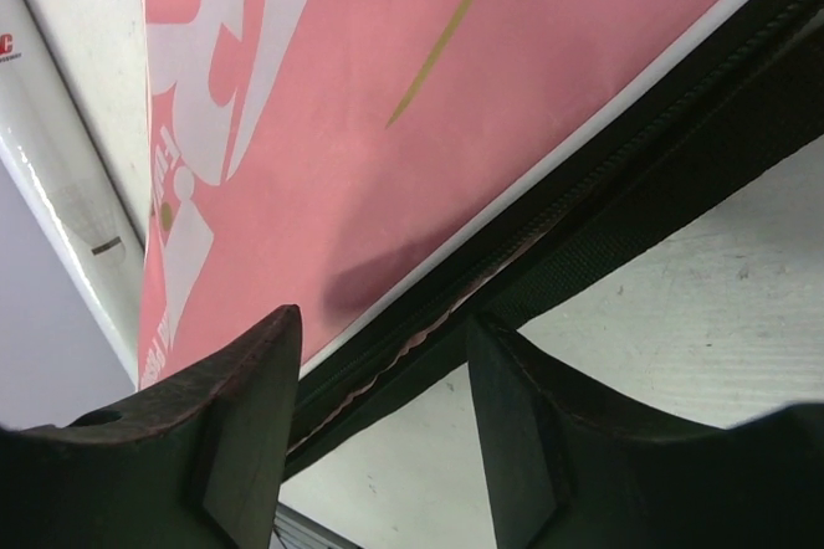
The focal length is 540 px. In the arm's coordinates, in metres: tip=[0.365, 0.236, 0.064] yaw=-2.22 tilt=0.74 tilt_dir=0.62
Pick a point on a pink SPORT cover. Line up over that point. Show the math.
Pink SPORT cover: at (373, 80)
Going straight down, the gripper lands at: (475, 241)
Offset right in the picture ≈ -0.048 m
Offset up in the picture ≈ 0.040 m
Picture right, in the arm's axes = (cos(yaw), sin(yaw)) = (cos(-2.22), sin(-2.22)) = (-0.605, -0.797)
Picture up, in the arm's axes = (-sin(yaw), cos(yaw)) = (0.797, -0.605)
Move = offset right × picture right + offset up × picture up = -0.048 × (-0.605, -0.797) + 0.040 × (0.797, -0.605) = (0.061, 0.014) m
New position = tip + move = (0.365, 0.236) + (0.061, 0.014) = (0.426, 0.250) m
Length of the move = √(0.061² + 0.014²) = 0.063 m
Already lined up (within 0.02 m)? 0.063 ≥ 0.02, so no
